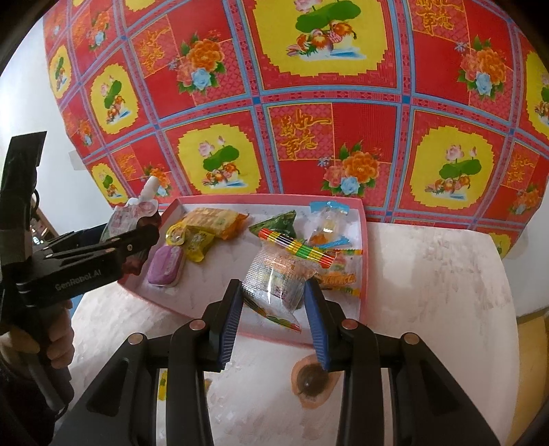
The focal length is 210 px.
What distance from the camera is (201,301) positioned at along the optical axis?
214 millimetres

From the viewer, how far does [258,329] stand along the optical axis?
0.603 ft

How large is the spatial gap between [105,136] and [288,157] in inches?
12.50

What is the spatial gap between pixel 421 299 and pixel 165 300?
0.29m

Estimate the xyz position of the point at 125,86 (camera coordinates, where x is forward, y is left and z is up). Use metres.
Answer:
(0.183, 0.204, 0.195)

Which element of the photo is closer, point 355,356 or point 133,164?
point 355,356

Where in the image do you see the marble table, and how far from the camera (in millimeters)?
(439,274), 176 millimeters

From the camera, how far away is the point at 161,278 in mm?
224

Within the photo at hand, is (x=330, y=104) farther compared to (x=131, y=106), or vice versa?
(x=131, y=106)

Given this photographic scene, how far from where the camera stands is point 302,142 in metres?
0.21

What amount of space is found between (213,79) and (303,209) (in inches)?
7.60

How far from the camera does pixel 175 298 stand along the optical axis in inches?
8.71

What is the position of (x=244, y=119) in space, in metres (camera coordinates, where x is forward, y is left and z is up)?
(0.206, 0.034, 0.120)

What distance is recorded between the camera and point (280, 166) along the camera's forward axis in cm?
24.2

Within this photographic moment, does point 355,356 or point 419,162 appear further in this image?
point 419,162

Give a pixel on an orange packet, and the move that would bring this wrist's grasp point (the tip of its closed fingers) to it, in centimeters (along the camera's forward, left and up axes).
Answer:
(216,220), offset (14.0, 7.7, 4.9)

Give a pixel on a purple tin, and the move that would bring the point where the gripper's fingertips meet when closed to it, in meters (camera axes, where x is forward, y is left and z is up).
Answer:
(165,266), offset (0.106, 0.137, -0.009)

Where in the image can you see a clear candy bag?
(278, 274)

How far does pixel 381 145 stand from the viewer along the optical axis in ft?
0.61

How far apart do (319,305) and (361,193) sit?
0.622 feet

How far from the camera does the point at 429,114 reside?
0.461 feet
